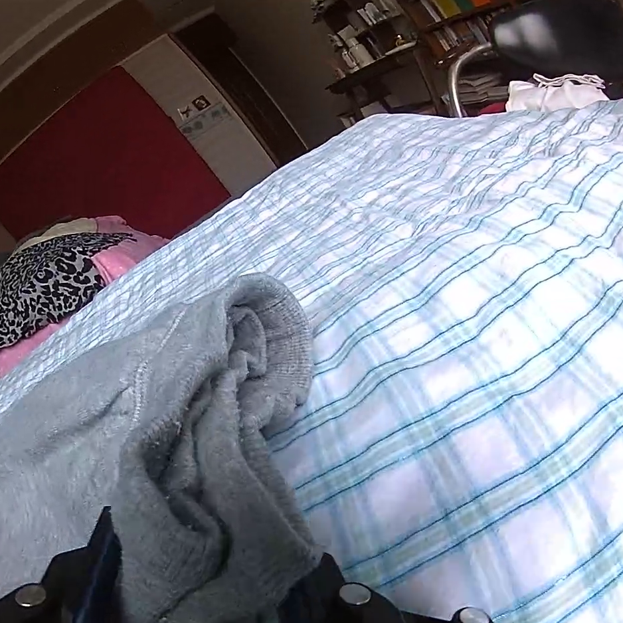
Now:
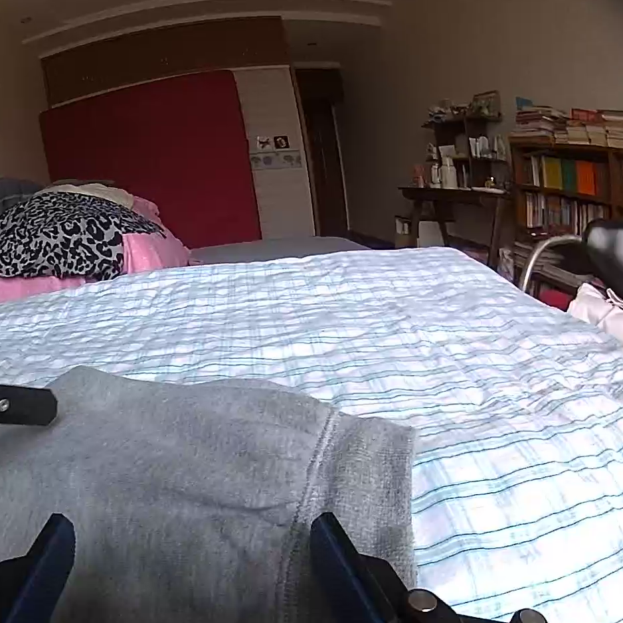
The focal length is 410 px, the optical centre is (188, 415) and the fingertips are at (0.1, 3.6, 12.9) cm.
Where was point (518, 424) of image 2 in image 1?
[441, 231]
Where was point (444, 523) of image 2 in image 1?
[361, 364]
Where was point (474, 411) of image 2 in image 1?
[403, 245]
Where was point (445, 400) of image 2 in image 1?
[373, 250]
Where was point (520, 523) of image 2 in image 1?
[453, 325]
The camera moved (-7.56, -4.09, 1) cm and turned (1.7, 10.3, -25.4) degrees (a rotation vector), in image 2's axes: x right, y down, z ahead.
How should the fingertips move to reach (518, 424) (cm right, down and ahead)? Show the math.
Match in image 1: (441, 231)
Lens distortion: too large to triangulate
Depth ≈ 20.4 cm
Right of the camera ≈ 21.6 cm
Down from the camera ≈ 0.6 cm
From the fingertips = (right, down, depth) - fingertips = (21.6, 0.6, 20.4) - (0.1, 3.6, 12.9) = (21.5, -3.0, 7.5) cm
Between the fingers? no
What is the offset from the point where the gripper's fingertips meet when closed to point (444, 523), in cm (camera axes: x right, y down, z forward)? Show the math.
Match in image 1: (361, 364)
Lens distortion: too large to triangulate
Depth ≈ 16.0 cm
Right of the camera ≈ 12.0 cm
Down from the camera ≈ 5.1 cm
From the fingertips = (right, down, depth) - fingertips = (12.0, 5.1, 16.0) - (0.1, 3.6, 12.9) = (11.9, 1.5, 3.1) cm
Between the fingers? no
